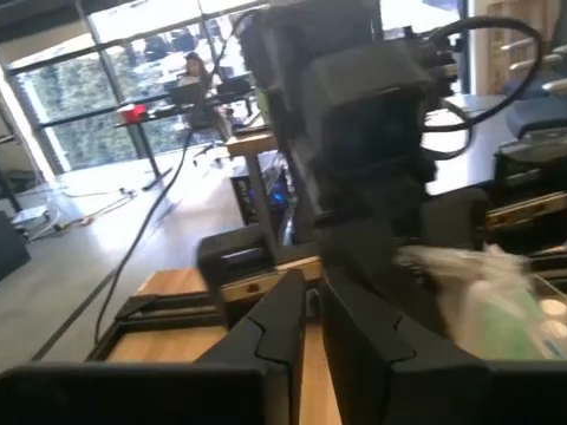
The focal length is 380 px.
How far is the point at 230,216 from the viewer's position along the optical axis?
321.5 cm

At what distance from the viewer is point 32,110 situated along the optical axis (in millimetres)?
4770

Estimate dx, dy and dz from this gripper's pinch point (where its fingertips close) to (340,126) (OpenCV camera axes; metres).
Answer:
(0.015, -0.056, 0.051)

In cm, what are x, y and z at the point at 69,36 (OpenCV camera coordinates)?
(-245.4, -202.2, 433.3)

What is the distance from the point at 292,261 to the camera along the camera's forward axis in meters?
0.185

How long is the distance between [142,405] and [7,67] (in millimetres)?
5894

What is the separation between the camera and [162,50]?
4261 mm

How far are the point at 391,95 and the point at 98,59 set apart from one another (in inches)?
200.43

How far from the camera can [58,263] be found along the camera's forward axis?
3.164m

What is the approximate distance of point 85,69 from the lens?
4467mm

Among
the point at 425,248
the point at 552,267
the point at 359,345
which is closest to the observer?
the point at 359,345

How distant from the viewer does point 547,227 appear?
0.194 m

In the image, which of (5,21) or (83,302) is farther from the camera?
(5,21)

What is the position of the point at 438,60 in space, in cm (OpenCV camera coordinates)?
(7.1, -6.9, 17.4)

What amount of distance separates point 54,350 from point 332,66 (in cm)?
246.7

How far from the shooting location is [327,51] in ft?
0.663

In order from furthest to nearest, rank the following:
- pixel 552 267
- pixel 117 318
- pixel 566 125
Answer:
pixel 566 125 > pixel 117 318 > pixel 552 267

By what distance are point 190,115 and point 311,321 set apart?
3757mm

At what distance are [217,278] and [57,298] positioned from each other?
295.9 cm

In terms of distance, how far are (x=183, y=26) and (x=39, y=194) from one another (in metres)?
2.706

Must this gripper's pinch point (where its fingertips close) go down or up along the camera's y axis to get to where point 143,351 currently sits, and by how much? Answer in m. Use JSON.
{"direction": "down", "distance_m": 0.201}

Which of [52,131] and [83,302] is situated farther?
[52,131]

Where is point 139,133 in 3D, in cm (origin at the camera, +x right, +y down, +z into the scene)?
(-167.8, -91.8, 445.8)

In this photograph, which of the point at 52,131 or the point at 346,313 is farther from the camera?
the point at 52,131

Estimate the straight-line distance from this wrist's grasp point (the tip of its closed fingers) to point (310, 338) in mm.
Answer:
464

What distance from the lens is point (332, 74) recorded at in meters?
0.160

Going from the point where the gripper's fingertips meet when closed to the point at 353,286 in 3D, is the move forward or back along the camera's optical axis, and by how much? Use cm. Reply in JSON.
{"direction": "back", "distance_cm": 1.9}
